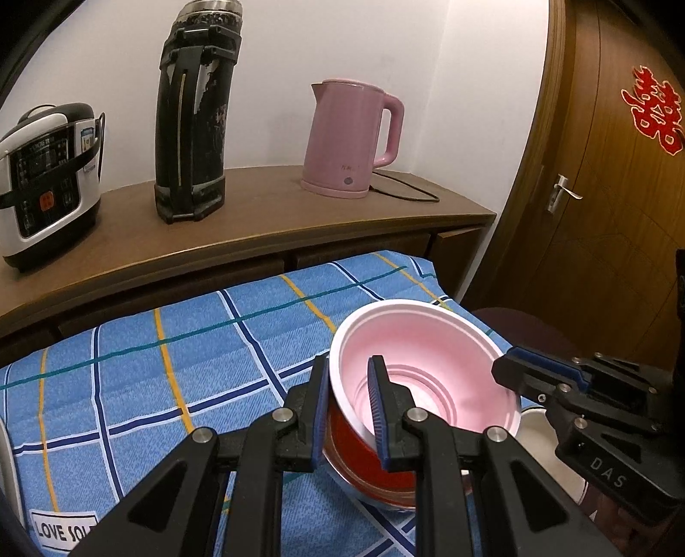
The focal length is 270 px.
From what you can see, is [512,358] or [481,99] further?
[481,99]

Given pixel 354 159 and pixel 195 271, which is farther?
pixel 354 159

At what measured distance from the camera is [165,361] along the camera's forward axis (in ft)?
0.608

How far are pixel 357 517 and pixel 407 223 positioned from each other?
0.453 m

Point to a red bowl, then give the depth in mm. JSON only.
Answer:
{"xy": [356, 455], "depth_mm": 95}

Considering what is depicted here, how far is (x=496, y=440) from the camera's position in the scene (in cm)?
5.7

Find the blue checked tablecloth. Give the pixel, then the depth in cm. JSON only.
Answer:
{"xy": [171, 386], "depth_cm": 16.8}

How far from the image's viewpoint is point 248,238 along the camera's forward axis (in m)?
0.299

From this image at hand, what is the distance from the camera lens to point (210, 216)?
1.102 ft

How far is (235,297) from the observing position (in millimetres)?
273

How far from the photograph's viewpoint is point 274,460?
0.058 metres

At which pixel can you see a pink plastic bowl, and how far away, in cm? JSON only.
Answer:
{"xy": [429, 356], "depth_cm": 17.8}

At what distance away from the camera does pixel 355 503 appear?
0.129m

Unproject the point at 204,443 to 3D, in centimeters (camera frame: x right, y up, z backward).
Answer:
(-4.1, -4.7, -5.9)

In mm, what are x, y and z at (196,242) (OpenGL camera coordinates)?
(-168, 43, -271)

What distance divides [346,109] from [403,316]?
0.403 metres

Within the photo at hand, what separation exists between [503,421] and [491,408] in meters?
0.017

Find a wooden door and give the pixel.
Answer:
(610, 214)

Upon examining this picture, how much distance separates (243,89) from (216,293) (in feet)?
1.730

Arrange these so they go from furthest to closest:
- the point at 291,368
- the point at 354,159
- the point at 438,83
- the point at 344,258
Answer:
1. the point at 438,83
2. the point at 354,159
3. the point at 344,258
4. the point at 291,368

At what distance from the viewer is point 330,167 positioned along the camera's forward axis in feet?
1.501
